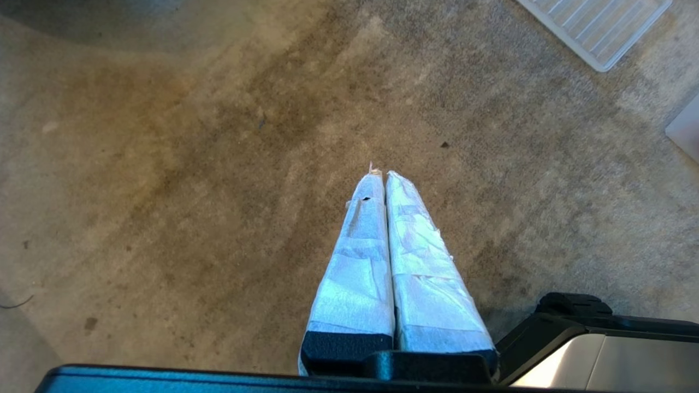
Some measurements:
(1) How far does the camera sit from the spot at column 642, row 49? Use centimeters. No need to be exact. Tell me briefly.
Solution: The spot at column 642, row 49 appears at a camera distance of 61 centimeters.
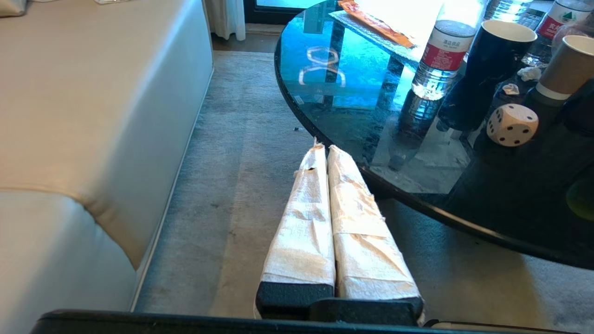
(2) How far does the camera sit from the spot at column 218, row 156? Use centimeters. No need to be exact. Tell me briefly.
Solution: The spot at column 218, row 156 appears at a camera distance of 101 centimeters.
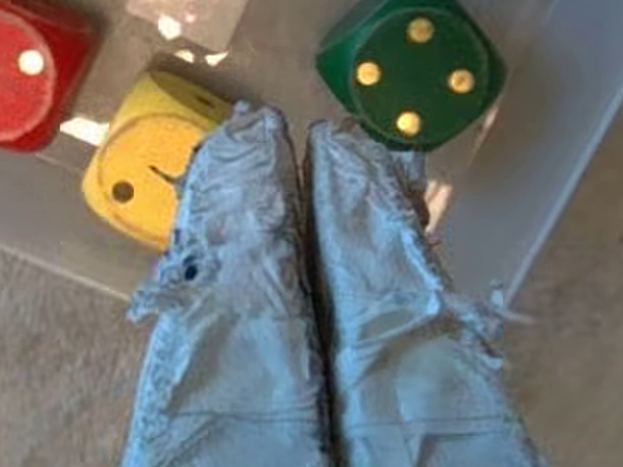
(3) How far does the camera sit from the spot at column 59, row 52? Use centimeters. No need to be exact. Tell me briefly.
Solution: The spot at column 59, row 52 appears at a camera distance of 32 centimeters.
